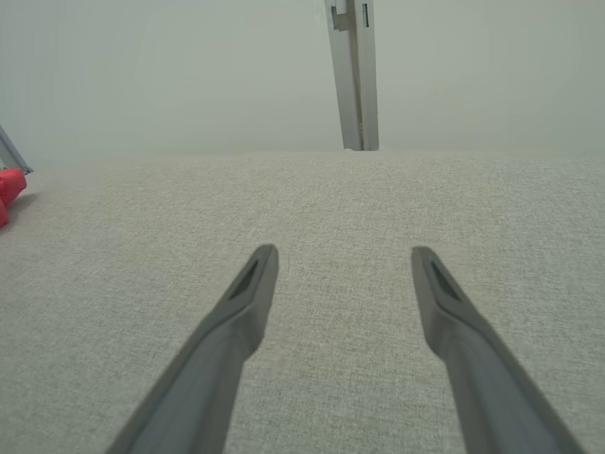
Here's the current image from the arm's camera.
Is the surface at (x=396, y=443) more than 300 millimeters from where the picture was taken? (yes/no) no
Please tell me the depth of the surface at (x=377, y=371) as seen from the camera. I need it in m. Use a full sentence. The surface at (x=377, y=371) lies at roughly 0.174 meters from the camera.
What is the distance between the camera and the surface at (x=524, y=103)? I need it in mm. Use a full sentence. From where the picture was taken, the surface at (x=524, y=103) is about 563 millimeters away.
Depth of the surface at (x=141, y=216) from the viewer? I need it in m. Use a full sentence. The camera is separated from the surface at (x=141, y=216) by 0.349 meters.
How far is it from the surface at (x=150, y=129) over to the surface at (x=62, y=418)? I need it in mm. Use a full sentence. The straight-line distance between the surface at (x=150, y=129) and the surface at (x=62, y=418) is 765 millimeters.
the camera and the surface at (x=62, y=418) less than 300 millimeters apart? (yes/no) yes
